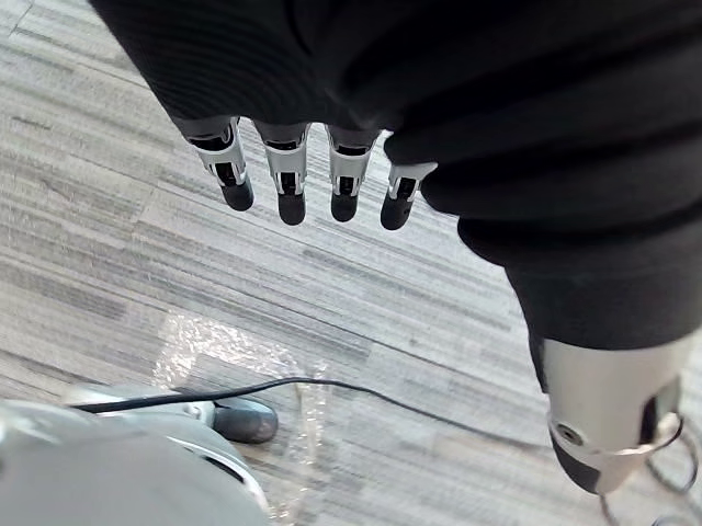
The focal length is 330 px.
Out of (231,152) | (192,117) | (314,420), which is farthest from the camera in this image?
(314,420)

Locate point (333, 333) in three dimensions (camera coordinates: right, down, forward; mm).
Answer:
(-49, 111, 608)

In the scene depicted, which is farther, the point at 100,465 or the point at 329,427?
the point at 329,427

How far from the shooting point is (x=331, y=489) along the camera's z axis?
0.555m

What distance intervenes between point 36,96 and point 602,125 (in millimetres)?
909

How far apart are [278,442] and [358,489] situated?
0.159 meters

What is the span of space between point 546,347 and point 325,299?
55.0 cm

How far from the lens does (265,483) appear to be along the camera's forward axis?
1.766 feet

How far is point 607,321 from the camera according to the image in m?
0.068

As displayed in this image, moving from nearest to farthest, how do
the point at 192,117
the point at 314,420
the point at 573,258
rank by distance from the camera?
the point at 573,258 < the point at 192,117 < the point at 314,420

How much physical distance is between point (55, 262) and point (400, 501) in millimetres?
713

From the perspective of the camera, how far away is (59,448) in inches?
5.15

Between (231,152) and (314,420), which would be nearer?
(231,152)

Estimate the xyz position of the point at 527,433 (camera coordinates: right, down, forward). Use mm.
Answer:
(321, 309, 639)

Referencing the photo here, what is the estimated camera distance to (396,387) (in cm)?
60.9

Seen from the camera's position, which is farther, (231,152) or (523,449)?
(523,449)

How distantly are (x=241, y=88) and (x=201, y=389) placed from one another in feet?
1.927

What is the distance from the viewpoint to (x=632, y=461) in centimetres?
9.5

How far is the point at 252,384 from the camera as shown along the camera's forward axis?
0.567 m

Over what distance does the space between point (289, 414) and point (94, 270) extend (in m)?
0.412

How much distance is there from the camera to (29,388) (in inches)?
19.91

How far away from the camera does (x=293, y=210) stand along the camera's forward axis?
0.167 meters

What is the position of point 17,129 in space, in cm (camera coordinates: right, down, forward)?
(-62.4, -26.1, 58.8)
